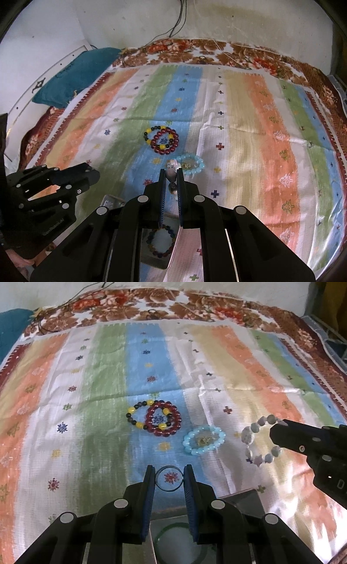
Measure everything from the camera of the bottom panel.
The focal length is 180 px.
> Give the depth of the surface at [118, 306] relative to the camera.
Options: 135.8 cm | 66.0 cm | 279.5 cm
66.0 cm
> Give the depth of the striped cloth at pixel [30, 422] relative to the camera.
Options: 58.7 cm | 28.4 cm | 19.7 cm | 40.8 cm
28.4 cm
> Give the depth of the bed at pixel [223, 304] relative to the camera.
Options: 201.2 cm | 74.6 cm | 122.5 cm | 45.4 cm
74.6 cm
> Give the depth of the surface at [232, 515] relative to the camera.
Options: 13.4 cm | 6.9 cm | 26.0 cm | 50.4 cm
6.9 cm
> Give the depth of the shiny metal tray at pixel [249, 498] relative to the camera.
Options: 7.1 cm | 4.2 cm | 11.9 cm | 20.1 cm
20.1 cm
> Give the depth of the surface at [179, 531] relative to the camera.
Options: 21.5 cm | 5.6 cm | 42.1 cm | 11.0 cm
21.5 cm
